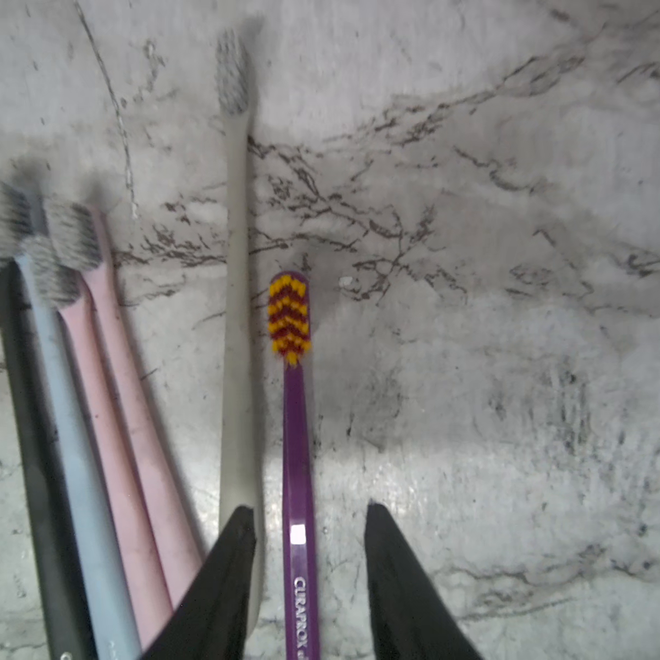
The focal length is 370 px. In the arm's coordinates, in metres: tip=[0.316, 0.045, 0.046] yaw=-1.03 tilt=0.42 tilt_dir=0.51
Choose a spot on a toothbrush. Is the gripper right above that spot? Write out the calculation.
Toothbrush: pixel (289, 287)
Going straight down, the gripper lands at: (311, 470)
Offset right in the image ≈ -0.008 m
Offset up in the image ≈ 0.060 m
Image right, in the arm's axes = (cos(yaw), sin(yaw)) = (cos(-1.03), sin(-1.03)) = (0.515, -0.857)
Image up, in the arm's axes = (-sin(yaw), cos(yaw)) = (0.857, 0.515)
Move = offset right · image right + offset up · image up = -0.008 · (0.515, -0.857) + 0.060 · (0.857, 0.515) = (0.047, 0.038) m
Goal = tip + move = (0.316, 0.045) + (0.047, 0.038) = (0.363, 0.083) m
Length of the move = √(0.047² + 0.038²) = 0.060 m
Lined up (within 0.02 m)? 0.060 ≥ 0.02, so no
